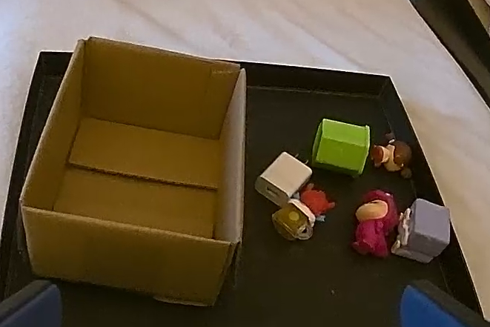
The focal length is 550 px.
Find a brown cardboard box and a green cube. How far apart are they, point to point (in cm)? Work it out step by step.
Brown cardboard box: at (133, 185), depth ≈ 49.0 cm
Green cube: at (339, 144), depth ≈ 53.1 cm
Offset across the image ≈ 19.6 cm
Depth offset = 53.1 - 49.0 = 4.1 cm
Total distance = √(offset across the image² + depth offset²) = √(19.6² + 4.1²) = 20.0 cm
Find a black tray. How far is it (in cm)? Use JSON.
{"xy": [310, 305], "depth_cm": 44.9}
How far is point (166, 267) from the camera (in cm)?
37.9
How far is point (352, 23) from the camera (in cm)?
79.2
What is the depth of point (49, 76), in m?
0.57
